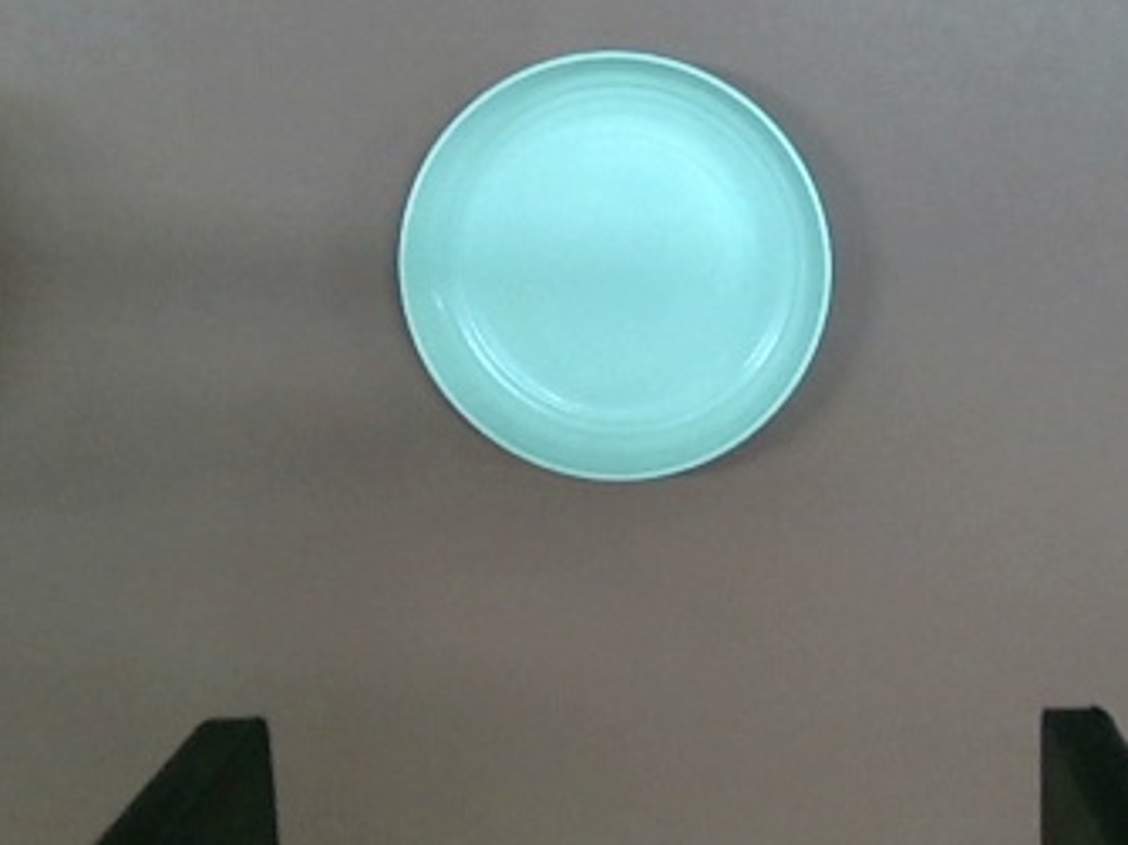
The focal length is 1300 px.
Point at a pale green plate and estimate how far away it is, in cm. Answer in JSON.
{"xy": [614, 267], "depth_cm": 60.7}
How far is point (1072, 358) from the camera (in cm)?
61.5
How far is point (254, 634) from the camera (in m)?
0.646
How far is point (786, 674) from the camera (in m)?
0.641
